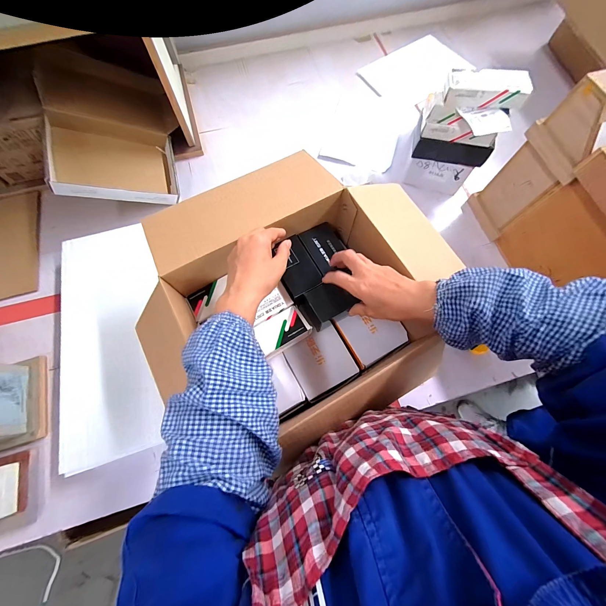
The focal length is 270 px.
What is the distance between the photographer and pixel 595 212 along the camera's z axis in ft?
1.534

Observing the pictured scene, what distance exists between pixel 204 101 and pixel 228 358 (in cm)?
91.7

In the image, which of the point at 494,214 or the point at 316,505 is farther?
the point at 494,214

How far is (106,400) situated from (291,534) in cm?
48.3

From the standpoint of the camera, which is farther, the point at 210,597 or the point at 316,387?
the point at 316,387

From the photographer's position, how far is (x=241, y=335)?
286 millimetres

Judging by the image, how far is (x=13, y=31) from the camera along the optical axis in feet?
1.848

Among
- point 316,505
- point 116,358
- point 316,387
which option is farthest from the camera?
point 116,358

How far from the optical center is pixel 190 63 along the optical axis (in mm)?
882

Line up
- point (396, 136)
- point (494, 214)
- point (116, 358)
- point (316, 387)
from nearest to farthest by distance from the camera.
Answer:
point (316, 387), point (116, 358), point (494, 214), point (396, 136)

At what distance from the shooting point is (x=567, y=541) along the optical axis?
0.513 ft

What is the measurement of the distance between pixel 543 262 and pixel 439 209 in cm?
27.1

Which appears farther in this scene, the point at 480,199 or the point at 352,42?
the point at 352,42

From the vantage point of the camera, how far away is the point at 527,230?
61.4cm

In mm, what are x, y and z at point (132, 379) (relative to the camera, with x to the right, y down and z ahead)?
(-348, 157, 545)

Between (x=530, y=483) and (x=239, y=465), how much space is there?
9.25 inches

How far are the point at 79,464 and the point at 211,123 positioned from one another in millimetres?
908

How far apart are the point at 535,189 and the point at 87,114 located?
40.84 inches

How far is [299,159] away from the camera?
1.494 feet

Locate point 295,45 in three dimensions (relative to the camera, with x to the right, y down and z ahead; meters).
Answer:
(-0.026, -0.886, 0.918)

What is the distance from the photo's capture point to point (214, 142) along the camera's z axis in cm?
79.7

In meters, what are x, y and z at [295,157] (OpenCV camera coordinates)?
(-0.013, -0.253, 0.462)

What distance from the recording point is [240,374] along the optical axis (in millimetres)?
273
